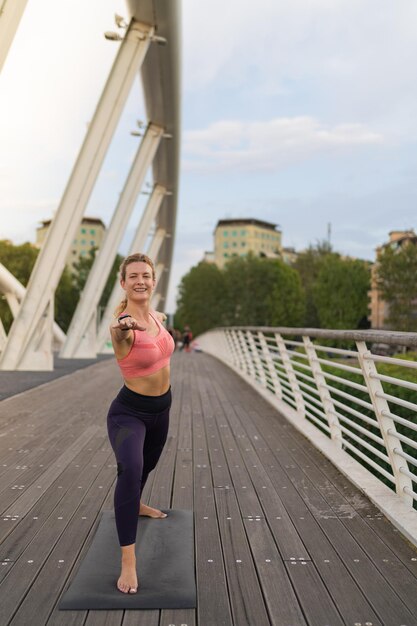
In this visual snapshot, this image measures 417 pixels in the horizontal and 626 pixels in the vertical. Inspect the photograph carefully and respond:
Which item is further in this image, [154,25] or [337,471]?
[154,25]

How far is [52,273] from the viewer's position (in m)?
14.9

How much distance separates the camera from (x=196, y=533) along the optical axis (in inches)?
150

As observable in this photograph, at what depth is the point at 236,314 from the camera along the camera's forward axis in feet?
237

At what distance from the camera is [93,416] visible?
8.46 m

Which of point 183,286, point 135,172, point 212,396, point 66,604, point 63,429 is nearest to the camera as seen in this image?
point 66,604

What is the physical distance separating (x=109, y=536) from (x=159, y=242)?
4981cm

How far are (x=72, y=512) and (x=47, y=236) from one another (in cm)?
1152

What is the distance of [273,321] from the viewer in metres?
69.4

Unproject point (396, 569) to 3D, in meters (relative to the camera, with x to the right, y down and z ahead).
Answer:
(0.93, 1.27, 3.24)

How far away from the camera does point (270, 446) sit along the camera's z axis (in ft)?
21.3

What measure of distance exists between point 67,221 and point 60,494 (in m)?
11.2

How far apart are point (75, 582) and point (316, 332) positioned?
14.2 feet

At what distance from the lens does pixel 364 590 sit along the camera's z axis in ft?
9.86

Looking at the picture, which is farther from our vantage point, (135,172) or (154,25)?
(135,172)

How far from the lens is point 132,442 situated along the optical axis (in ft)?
10.6

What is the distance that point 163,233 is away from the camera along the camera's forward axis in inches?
2050

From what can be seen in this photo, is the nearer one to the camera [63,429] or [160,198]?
[63,429]

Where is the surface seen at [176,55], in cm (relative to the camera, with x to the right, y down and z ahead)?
(-104, -840, 2144)

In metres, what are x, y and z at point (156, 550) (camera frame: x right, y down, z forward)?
(-0.28, 1.27, 3.52)

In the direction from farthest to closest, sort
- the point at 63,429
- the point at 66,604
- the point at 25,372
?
the point at 25,372 → the point at 63,429 → the point at 66,604

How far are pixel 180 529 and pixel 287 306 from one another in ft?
220

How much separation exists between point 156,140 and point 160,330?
24.1 m
